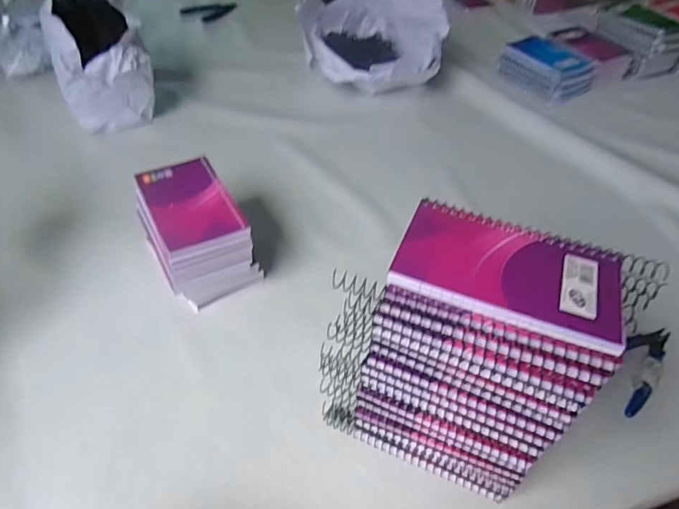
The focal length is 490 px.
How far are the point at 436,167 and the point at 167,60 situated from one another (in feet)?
1.77

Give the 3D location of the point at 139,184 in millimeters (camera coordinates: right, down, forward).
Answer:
(-208, -71, 504)

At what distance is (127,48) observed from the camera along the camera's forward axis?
0.66m

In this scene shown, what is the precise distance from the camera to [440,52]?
31.31 inches

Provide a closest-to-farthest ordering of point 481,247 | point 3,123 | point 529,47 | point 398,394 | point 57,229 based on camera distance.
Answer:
point 481,247
point 398,394
point 57,229
point 3,123
point 529,47

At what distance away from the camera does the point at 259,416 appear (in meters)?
0.42

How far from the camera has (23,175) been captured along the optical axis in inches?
25.01

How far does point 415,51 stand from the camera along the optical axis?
2.766 feet

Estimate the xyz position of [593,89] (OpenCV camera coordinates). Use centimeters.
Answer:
(44.1, -28.4, 89.3)

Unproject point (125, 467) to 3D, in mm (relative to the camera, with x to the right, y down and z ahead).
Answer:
(-174, 174, 379)

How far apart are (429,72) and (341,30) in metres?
0.22

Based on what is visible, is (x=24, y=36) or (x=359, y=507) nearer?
(x=359, y=507)

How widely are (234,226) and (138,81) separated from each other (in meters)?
0.36

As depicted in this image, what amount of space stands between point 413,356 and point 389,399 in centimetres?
5.9

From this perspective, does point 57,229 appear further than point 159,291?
Yes

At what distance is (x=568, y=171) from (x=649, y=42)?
0.38 m

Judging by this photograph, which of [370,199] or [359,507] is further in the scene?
[370,199]

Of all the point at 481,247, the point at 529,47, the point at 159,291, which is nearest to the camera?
the point at 481,247

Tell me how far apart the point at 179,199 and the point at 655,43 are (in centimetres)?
86.4

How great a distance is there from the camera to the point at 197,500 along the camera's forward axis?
0.37 meters

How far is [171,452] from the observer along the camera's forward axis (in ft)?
1.28

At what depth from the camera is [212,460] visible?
1.277ft

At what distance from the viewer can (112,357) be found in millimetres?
446
